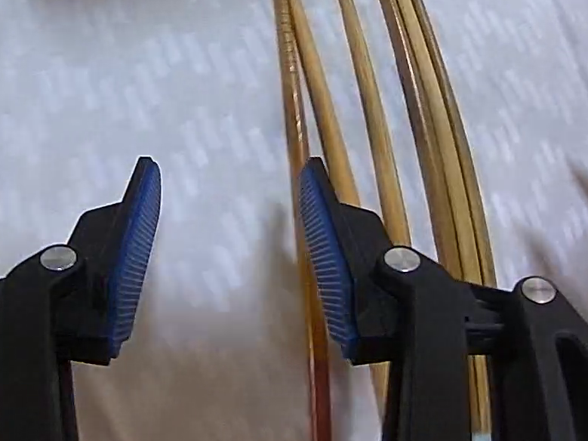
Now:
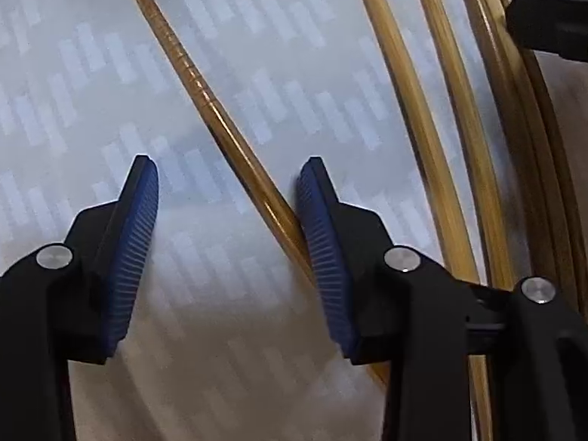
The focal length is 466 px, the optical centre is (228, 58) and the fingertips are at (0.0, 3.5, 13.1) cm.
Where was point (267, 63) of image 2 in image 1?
[208, 101]
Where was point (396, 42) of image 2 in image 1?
[321, 86]
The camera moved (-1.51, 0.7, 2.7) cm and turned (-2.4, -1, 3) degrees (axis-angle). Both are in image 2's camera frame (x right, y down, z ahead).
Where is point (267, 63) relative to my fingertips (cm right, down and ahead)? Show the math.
Same point in image 1: (208, 101)
Lens distortion: small
Corrected for the turn = (208, 101) rotated by (2.4, 1, -3) degrees = (218, 82)
Shift in x = 218 - 267 = -49 px
Pixels from centre = 218 - 228 = -10 px
Depth = (focal length * move right - pixels from centre * move ahead) / shift = (466 * (-1.51) - (-10) * 2.7) / (-49) = (-703.66 - (-27)) / (-49) = -676.66 / (-49) = 13.8 cm
Right of the camera = (x - centre x) * depth / focal length = (267 - 228) * 13.8 / 466 = 1.2 cm
Down from the camera = (y - centre y) * depth / focal length = (63 - 58) * 13.8 / 466 = 0.1 cm
Offset = (right, down, depth) - fingertips = (1.2, 0.1, 13.8) - (0.0, 3.5, 13.1) = (1.2, -3.4, 0.7) cm
Between the fingers? no
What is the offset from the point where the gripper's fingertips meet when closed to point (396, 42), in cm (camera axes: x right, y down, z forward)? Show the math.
Same point in image 1: (321, 86)
Lens distortion: too large to triangulate
Estimated depth: about 14.0 cm
Right of the camera: about 5.3 cm
Down from the camera: about -0.5 cm
Offset = (right, down, depth) - fingertips = (5.3, -0.5, 14.0) - (0.0, 3.5, 13.1) = (5.3, -4.0, 0.9) cm
Between the fingers? no
